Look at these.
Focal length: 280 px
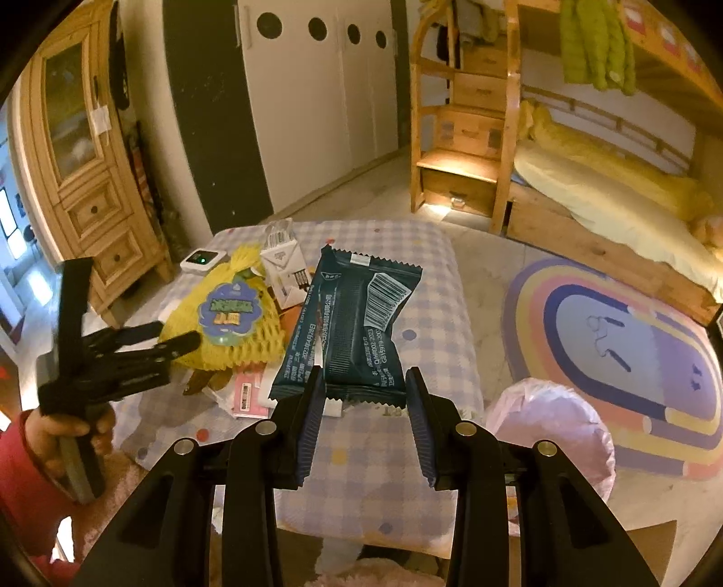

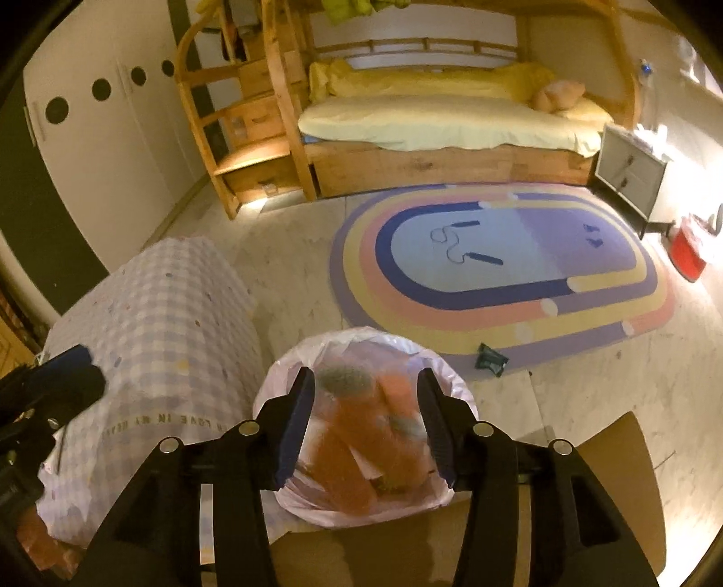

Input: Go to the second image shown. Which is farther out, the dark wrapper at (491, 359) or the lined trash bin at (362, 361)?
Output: the dark wrapper
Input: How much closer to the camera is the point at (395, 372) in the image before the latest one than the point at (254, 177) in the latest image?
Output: 1126mm
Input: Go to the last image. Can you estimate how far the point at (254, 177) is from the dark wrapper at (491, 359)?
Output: 1334mm
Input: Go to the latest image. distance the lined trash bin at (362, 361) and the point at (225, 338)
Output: 208mm
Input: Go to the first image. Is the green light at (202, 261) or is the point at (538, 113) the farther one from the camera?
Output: the point at (538, 113)
